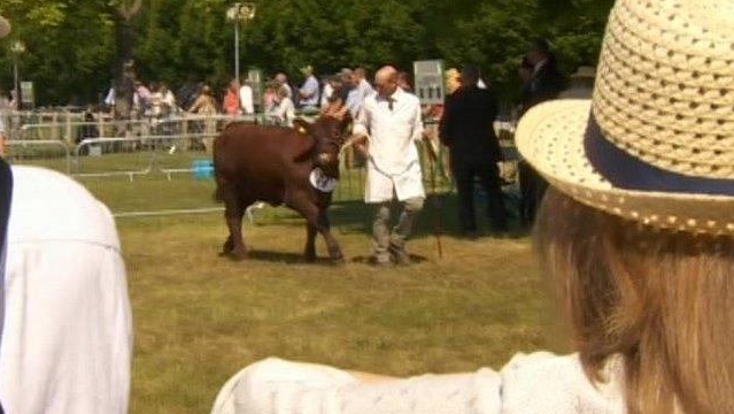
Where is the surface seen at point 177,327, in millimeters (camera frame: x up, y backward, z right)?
(-895, -12056, -1413)

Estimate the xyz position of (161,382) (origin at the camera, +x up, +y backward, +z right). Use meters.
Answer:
(-1.07, -9.84, -1.25)

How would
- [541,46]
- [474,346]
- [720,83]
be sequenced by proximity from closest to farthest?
[720,83] → [474,346] → [541,46]

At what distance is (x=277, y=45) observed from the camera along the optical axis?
2281 inches

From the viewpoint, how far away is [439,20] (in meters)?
18.4

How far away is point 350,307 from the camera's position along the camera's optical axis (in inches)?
507

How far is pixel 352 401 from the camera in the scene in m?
1.96

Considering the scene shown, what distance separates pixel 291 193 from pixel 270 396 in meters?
13.4

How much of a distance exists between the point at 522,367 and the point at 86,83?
70.8m

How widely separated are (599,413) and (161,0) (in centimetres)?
5960

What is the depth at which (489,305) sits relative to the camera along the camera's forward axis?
42.0ft

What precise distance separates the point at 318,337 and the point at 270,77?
1883 inches

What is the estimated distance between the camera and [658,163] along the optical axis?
1.93m

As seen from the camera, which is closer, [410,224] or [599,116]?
[599,116]

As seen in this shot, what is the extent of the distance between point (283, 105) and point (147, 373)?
2596cm

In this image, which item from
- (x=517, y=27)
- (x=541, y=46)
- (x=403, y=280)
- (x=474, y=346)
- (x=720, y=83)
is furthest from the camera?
(x=517, y=27)

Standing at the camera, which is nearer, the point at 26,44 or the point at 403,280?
the point at 403,280

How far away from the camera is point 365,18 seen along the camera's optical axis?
54.6 m

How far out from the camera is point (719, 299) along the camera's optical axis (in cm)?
188

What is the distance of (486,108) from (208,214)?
469cm

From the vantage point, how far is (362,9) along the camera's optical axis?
180 ft

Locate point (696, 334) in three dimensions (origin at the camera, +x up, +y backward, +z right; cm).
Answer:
(-15, -187, 38)
